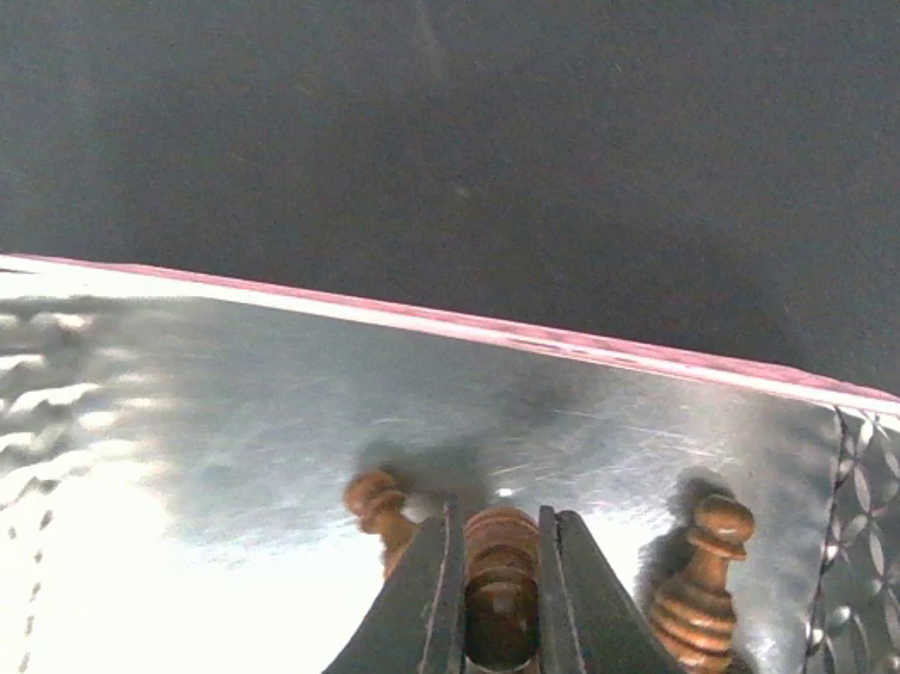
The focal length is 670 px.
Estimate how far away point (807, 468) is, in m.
0.14
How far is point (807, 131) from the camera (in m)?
0.14
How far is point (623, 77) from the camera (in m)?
0.14
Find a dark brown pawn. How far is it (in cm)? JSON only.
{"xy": [499, 536], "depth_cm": 8.9}
